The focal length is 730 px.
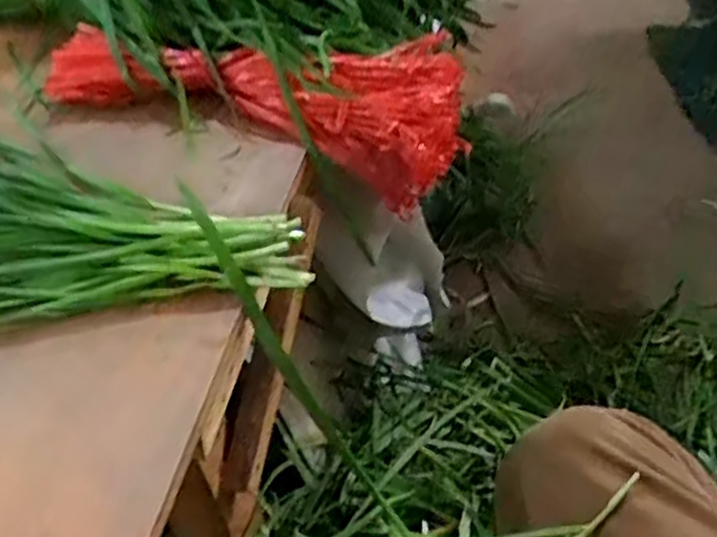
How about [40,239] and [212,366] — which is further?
[40,239]

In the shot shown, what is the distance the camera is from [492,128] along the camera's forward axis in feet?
3.393

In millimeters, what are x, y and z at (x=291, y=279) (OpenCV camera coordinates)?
(-40, 7, 443)

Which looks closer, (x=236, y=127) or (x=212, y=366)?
(x=212, y=366)

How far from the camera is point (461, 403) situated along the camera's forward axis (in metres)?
0.686

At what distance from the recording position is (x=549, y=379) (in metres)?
0.851

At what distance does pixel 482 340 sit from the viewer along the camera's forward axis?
0.958m

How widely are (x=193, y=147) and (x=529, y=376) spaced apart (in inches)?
19.14

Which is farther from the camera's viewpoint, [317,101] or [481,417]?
[481,417]

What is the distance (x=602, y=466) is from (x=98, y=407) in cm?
30.6

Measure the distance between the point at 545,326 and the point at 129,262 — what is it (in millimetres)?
643

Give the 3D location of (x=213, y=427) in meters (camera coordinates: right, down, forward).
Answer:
(-0.083, 0.091, 0.419)

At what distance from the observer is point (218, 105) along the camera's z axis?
568 millimetres

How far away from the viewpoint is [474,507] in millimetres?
542

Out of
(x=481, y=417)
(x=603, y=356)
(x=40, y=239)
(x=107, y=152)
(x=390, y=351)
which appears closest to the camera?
(x=40, y=239)

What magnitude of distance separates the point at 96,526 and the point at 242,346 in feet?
0.461

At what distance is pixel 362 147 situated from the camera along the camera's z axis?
0.531 meters

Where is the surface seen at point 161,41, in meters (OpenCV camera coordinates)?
(-0.156, -0.180, 0.587)

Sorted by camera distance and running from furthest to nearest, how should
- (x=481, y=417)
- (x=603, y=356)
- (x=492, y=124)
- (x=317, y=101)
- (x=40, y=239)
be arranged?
(x=492, y=124), (x=603, y=356), (x=481, y=417), (x=317, y=101), (x=40, y=239)

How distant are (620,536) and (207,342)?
10.85 inches

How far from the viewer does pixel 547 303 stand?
96.2 centimetres

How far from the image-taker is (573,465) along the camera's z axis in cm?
47.0

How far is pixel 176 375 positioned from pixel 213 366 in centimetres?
2.1
